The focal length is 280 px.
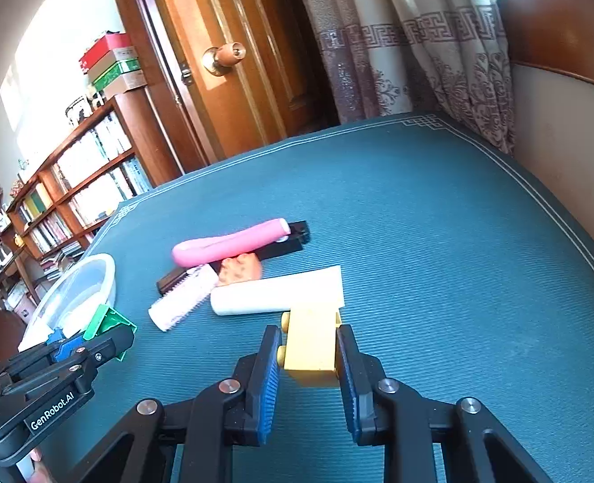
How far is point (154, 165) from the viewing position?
1.09 m

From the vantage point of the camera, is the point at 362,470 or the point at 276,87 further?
the point at 276,87

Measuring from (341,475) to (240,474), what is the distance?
5.9cm

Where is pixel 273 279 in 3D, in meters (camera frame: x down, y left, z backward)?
(0.029, 0.018, -0.204)

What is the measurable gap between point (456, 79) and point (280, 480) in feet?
1.58

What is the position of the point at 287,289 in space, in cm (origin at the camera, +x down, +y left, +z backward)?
(3.4, 0.7, -19.6)

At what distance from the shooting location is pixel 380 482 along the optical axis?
92 mm

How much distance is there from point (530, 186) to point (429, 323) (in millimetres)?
217

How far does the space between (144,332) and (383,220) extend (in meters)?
0.25

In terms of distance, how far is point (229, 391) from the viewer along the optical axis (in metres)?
0.07

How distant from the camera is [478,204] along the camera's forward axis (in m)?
0.22

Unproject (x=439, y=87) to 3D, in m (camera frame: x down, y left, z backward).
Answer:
(-0.281, -0.249, -0.386)

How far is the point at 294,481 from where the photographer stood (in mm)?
104

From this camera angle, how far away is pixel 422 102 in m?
0.47

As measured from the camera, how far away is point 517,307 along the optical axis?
0.14 metres

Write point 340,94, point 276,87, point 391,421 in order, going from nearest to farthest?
point 391,421
point 340,94
point 276,87

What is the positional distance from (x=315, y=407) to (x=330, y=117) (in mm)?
876

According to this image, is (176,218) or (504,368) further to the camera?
(176,218)

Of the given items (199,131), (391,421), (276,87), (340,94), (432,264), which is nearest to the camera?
(391,421)

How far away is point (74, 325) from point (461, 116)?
1.999 feet

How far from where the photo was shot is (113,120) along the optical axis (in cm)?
97.0

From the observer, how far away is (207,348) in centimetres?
19.3

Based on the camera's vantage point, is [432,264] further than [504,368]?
Yes
